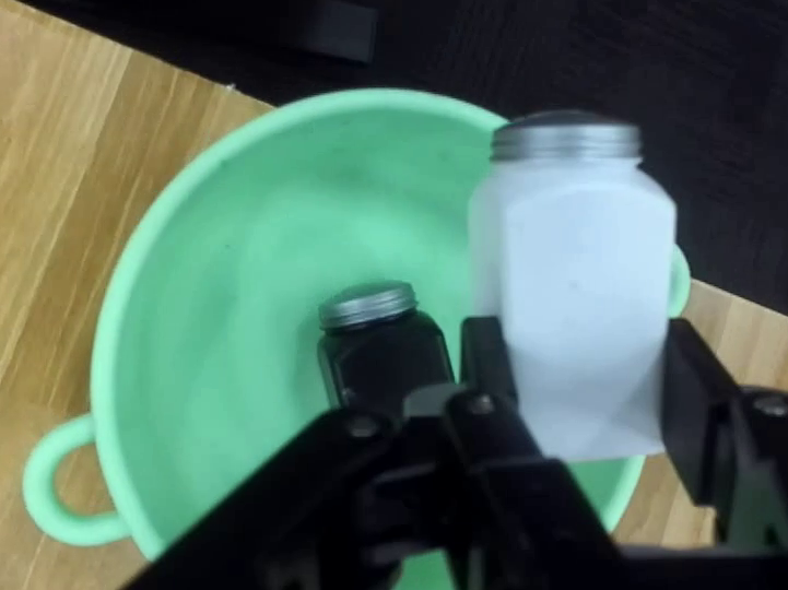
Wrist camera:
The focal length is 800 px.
A gripper closing on the white seasoning bottle near [571, 209] needs an opening of about 4cm.
Of the black bottle near [380, 351] and the white seasoning bottle near [571, 209], the one with the larger depth is the black bottle.
In camera coordinates, the handle near [80, 529] has a depth of 21cm.
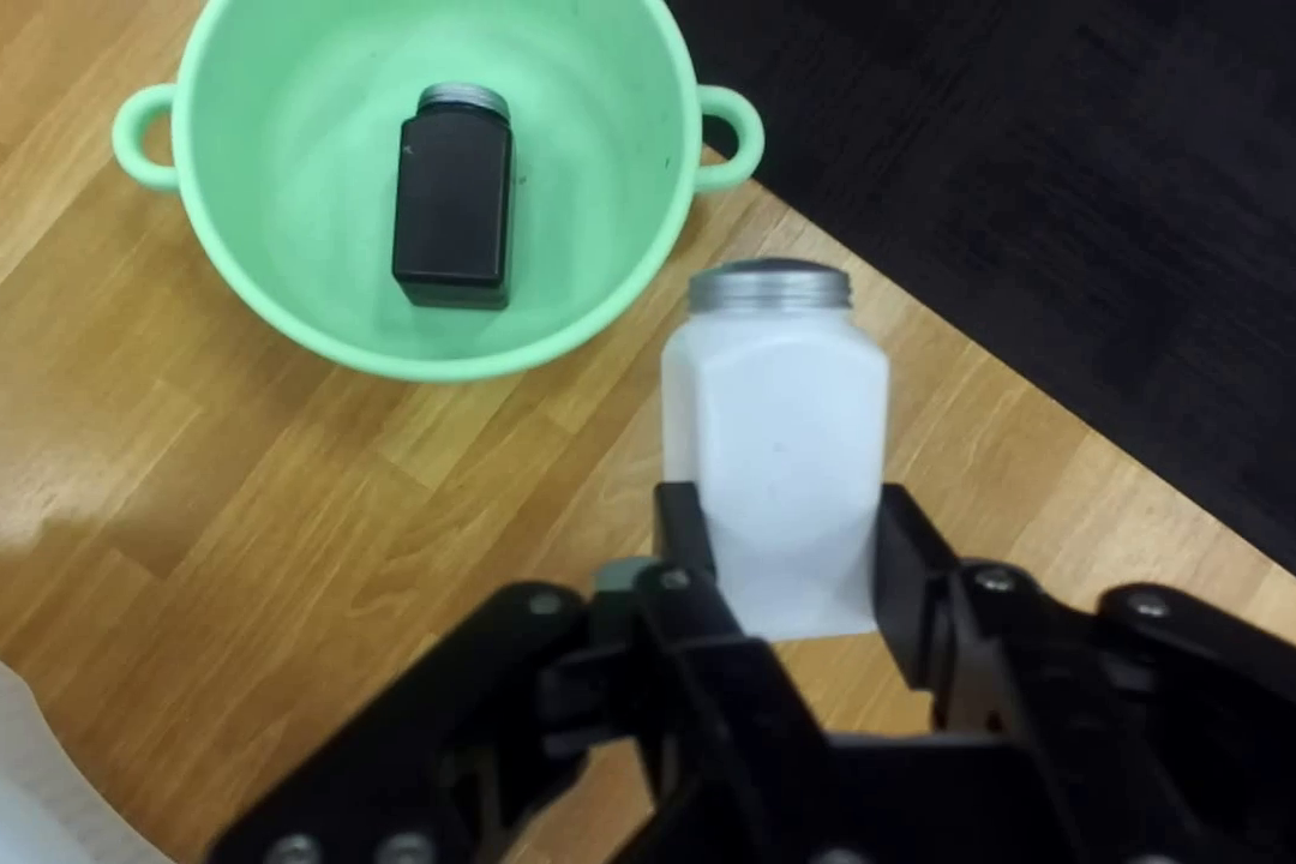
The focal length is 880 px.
A gripper closing on the black bottle near [454, 160] needs an opening of about 4cm.
Of the handle near [150, 100] and the white seasoning bottle near [774, 370], the one with the larger depth is the handle.
In camera coordinates, the black bottle near [454, 160] has a depth of 28cm.
